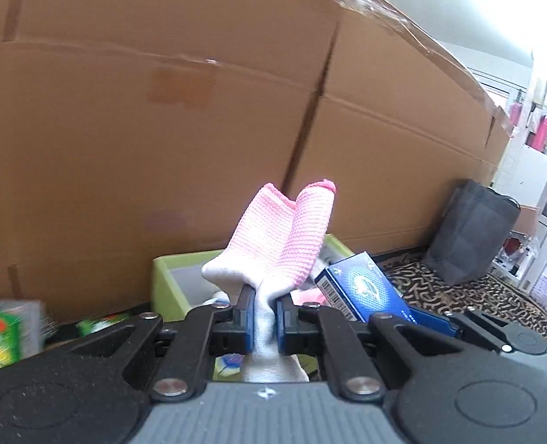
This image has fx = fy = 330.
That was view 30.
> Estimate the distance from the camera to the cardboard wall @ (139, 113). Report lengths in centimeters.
27.1 cm from the camera.
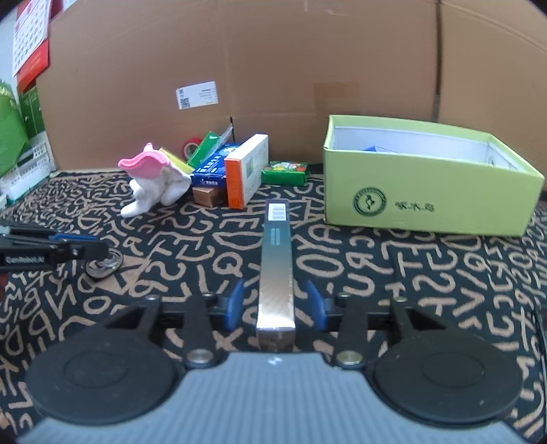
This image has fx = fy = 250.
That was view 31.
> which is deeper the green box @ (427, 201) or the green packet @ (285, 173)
The green packet, by depth.
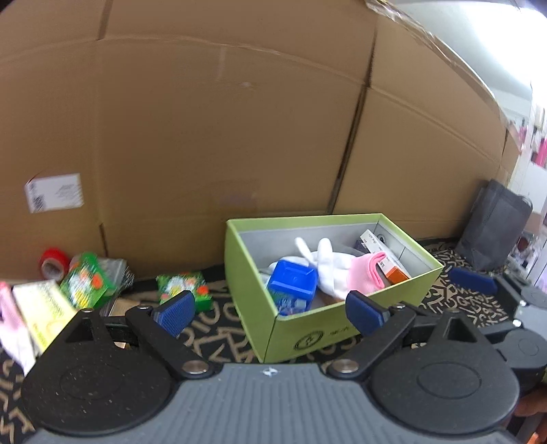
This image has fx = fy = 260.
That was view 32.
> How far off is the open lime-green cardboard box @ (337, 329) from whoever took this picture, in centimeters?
I'd say 25.2 cm.
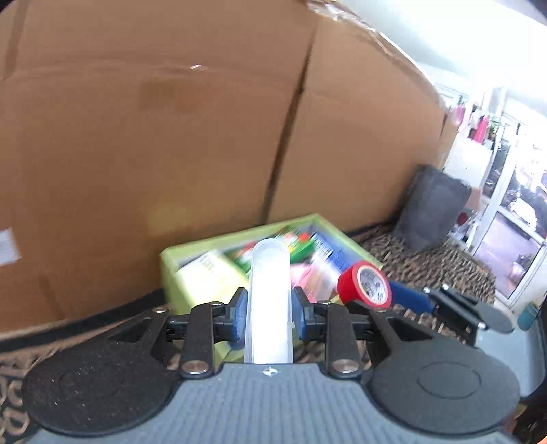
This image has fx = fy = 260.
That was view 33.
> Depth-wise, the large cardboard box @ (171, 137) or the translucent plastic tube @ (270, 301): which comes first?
Going with the translucent plastic tube.
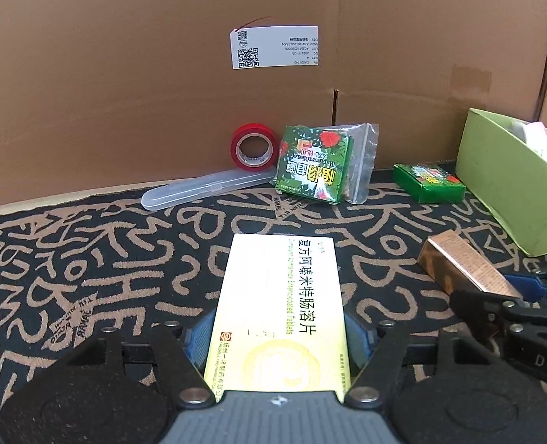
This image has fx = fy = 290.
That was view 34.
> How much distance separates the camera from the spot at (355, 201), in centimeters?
Roughly 24.8 cm.
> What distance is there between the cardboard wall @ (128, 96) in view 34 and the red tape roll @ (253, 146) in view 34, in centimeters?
Roughly 14.0 cm.
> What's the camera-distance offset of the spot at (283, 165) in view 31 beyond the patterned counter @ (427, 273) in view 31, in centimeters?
Depth difference is 16.9 cm.
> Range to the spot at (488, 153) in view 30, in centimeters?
Roughly 77.1 cm.
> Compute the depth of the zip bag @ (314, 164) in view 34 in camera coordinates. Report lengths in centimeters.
About 24.4 cm from the camera.
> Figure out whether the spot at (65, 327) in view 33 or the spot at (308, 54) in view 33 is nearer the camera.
Closer: the spot at (65, 327) in view 33
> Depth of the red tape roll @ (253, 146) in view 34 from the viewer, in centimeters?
About 28.3 cm.
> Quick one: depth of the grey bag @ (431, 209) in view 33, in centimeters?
About 59.5 cm from the camera.
